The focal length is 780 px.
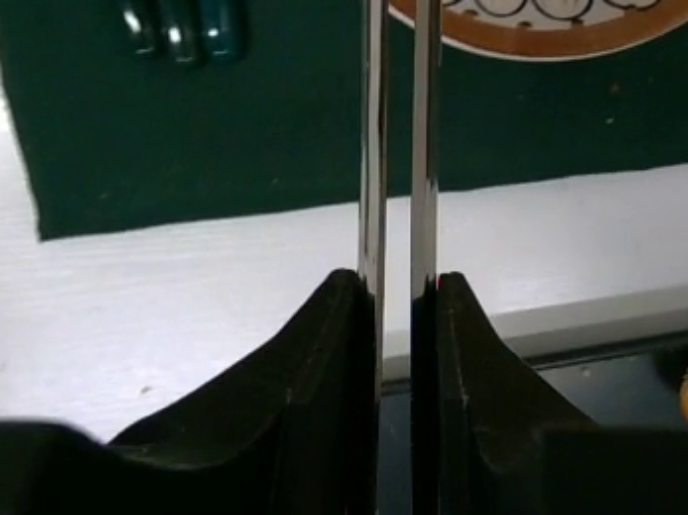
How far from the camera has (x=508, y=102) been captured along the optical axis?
0.318 m

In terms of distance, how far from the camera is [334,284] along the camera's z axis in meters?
0.136

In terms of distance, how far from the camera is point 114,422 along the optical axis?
0.379 metres

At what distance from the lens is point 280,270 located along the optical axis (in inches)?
13.90

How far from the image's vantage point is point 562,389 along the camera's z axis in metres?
0.374

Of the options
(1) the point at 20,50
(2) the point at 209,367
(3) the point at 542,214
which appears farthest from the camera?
(2) the point at 209,367

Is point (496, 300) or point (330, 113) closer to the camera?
point (330, 113)

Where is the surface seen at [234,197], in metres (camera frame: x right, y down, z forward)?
(-0.045, -0.026, 0.333)

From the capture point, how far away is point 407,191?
1.097ft

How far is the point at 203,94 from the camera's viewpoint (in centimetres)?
31.7

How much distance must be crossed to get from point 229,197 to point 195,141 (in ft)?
0.089

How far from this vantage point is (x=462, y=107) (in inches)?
12.59

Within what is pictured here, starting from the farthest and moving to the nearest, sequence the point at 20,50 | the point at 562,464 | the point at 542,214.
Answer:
the point at 542,214 → the point at 20,50 → the point at 562,464

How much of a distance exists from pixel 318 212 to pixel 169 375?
4.06 inches

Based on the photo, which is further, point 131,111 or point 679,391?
point 679,391

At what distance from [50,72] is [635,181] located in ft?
0.823

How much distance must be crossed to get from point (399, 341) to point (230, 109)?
0.128 metres

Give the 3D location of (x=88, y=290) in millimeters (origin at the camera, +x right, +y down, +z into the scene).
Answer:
(-111, 13, 356)

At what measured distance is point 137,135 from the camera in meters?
0.323

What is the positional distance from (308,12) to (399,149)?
0.220 ft

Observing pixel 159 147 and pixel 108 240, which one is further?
pixel 108 240

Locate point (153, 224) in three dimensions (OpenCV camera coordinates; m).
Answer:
(-0.079, -0.015, 0.338)

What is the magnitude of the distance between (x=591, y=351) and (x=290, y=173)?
16.2 centimetres
